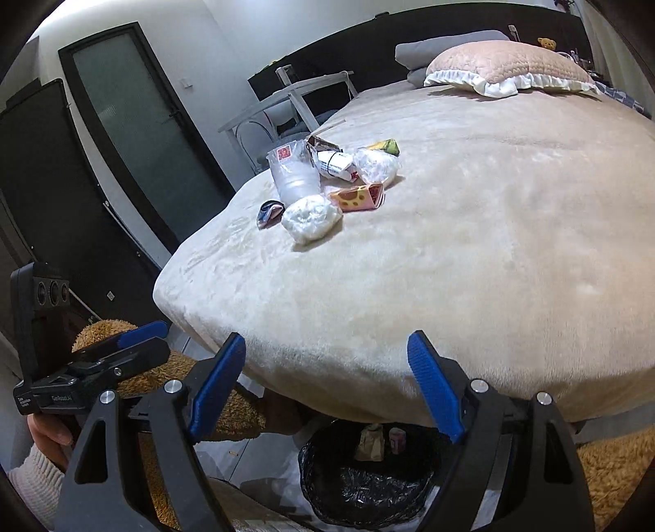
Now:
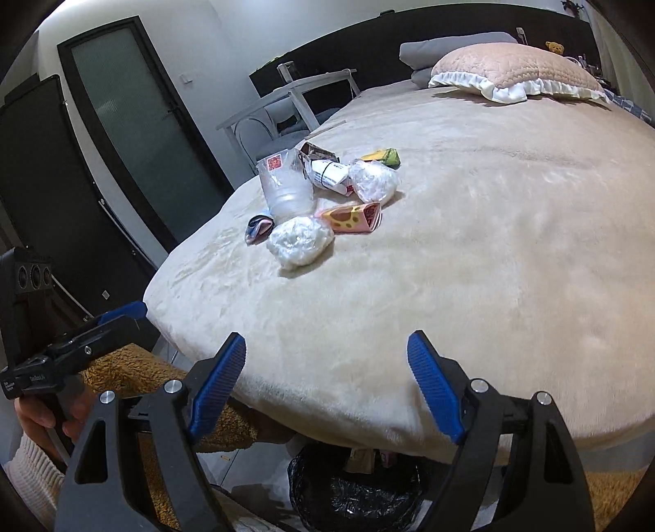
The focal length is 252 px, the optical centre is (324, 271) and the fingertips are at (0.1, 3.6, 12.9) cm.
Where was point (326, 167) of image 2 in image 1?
[331, 157]
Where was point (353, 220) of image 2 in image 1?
[359, 198]
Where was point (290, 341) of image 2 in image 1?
[306, 304]
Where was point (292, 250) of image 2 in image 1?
[305, 224]
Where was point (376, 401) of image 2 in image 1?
[391, 350]
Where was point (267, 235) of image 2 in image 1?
[278, 218]
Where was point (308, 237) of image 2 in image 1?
[319, 212]
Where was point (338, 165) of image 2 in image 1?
[343, 154]
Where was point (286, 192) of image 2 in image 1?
[295, 178]
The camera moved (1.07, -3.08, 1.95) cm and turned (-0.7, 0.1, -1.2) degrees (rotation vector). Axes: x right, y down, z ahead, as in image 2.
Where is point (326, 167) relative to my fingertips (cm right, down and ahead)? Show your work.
In image 1: (331, 157)
Lens distortion: too large to triangulate
Estimated depth: about 31.0 cm
Right of the camera: about 0.3 cm
Down from the camera: about -13.6 cm
From the fingertips = (right, down, depth) - fingertips = (0.3, -13.6, 31.0) - (0.1, 3.6, 12.9) = (0.2, -17.2, 18.1) cm
If I closed now, would that point be between the fingertips? no
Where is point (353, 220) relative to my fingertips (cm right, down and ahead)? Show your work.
In image 1: (359, 198)
Lens distortion: too large to triangulate
Estimated depth: about 24.0 cm
Right of the camera = (x - centre x) * depth / focal length = (353 - 324) * 24.0 / 252 = 2.8 cm
Down from the camera = (y - centre y) * depth / focal length = (220 - 271) * 24.0 / 252 = -4.9 cm
From the fingertips = (right, down, depth) - fingertips = (2.8, -4.9, 24.0) - (0.1, 3.6, 12.9) = (2.7, -8.5, 11.1) cm
If I closed now, would that point be between the fingertips? no
